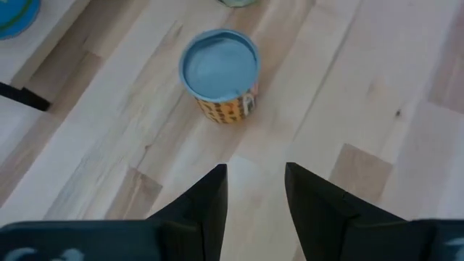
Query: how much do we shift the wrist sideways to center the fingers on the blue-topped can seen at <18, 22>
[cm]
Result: left: 20.9
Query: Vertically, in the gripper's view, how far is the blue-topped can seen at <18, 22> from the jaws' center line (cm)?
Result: up: 7.8
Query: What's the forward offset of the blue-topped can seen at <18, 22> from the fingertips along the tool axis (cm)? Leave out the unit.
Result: 13.9
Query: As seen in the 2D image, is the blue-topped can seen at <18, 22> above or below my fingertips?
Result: above
